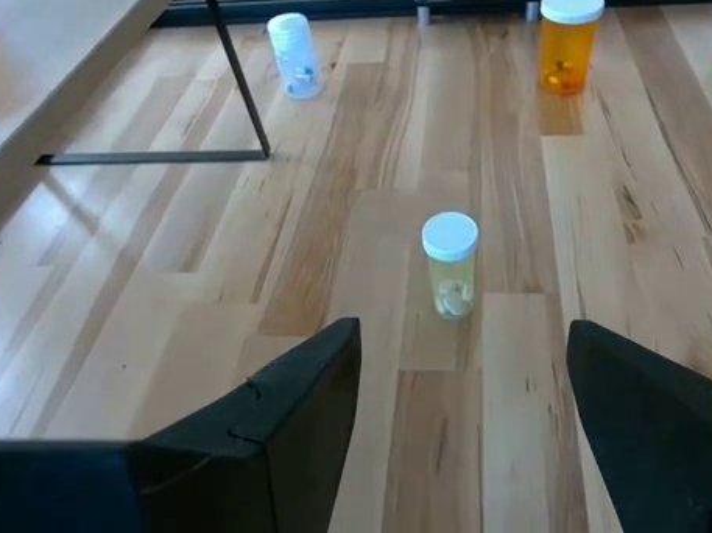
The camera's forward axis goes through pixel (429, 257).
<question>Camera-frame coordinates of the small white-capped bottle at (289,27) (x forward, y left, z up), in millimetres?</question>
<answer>(397, 110, 181)</answer>
